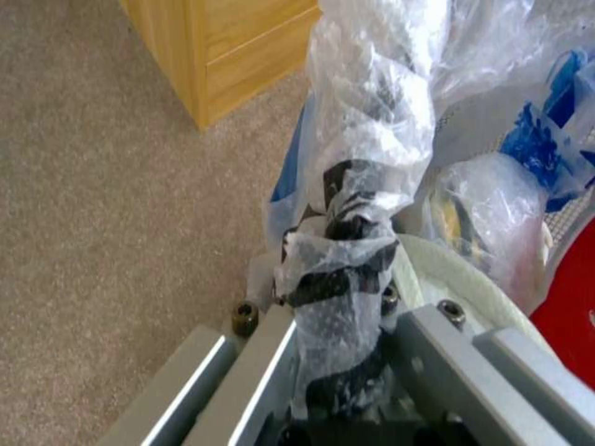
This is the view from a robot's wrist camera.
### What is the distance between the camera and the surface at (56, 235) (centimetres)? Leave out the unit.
37.4

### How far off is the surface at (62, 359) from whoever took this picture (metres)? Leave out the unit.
0.331

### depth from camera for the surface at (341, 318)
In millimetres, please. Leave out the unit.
98

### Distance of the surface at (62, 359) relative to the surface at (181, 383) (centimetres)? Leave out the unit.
35.2

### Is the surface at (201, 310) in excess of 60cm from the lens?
No.

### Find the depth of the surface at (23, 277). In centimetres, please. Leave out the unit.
35.0

